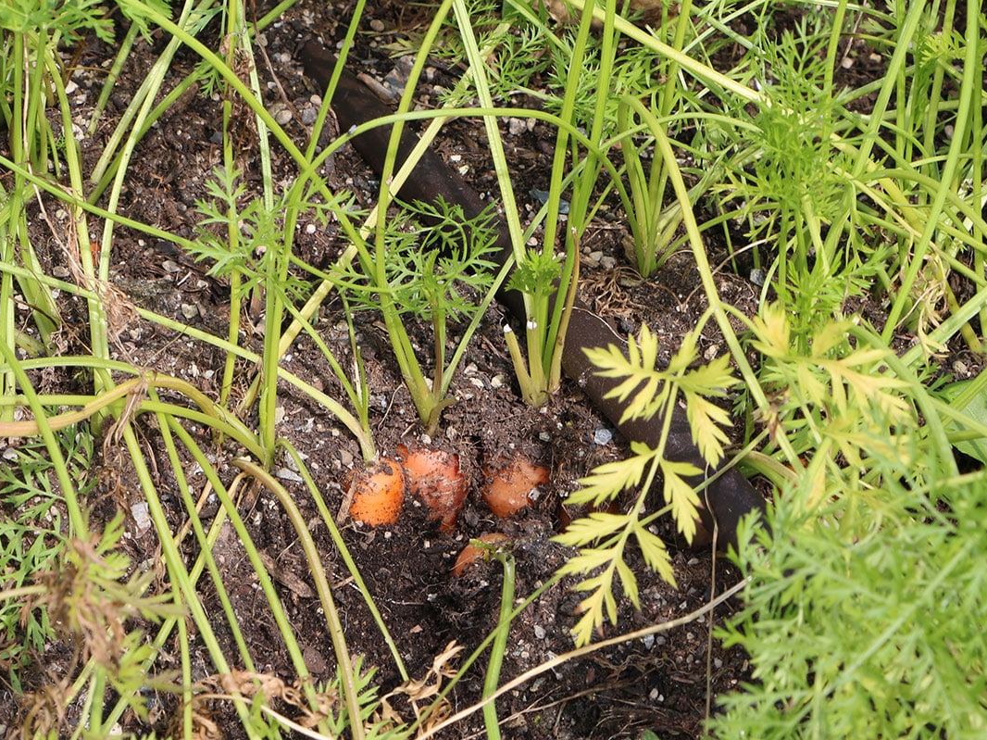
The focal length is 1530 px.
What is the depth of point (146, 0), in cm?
55.7
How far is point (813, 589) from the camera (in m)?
0.468
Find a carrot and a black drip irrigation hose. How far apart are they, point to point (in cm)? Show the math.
Carrot: at (435, 482), depth: about 66.2 cm
Black drip irrigation hose: at (580, 321), depth: about 67.4 cm
Offset in the image plane: about 9.5 cm
Depth offset = 67.4 - 66.2 = 1.2 cm
Straight-line distance = sqrt(offset in the image plane^2 + depth offset^2) = sqrt(9.5^2 + 1.2^2) = 9.6 cm
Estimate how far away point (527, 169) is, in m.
0.739
